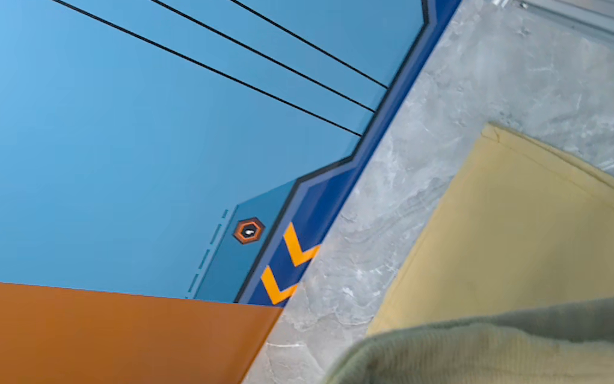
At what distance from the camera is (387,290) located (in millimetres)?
494

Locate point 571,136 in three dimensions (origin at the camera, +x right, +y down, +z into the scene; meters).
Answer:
(0.241, -0.046, 0.343)

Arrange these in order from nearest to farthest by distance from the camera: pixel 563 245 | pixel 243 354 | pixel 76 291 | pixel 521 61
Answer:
pixel 563 245 → pixel 521 61 → pixel 76 291 → pixel 243 354

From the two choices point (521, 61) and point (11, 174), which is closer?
point (521, 61)

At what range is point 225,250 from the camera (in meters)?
0.61

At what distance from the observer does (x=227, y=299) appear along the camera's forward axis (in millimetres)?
665

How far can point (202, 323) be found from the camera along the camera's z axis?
2.211ft

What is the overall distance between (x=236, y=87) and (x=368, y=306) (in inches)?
11.88

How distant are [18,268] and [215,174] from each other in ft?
0.82

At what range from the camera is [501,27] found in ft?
1.44

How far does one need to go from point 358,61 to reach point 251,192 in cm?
21.9

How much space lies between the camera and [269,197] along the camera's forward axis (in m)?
0.59

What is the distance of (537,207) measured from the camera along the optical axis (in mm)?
355

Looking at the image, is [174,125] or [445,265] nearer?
[445,265]

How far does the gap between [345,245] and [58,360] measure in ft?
1.44

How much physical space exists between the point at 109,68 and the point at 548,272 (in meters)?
0.47

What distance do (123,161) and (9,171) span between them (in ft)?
0.35

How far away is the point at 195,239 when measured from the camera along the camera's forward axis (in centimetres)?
58.7

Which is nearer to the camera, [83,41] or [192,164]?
[83,41]

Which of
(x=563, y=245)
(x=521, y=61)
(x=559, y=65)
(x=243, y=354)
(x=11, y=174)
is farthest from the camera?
(x=243, y=354)

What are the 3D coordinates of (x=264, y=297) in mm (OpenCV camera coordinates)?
(-69, 168, 692)

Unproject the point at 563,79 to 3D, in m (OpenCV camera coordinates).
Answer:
(0.244, -0.099, 0.361)

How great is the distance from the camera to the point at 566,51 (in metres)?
0.36
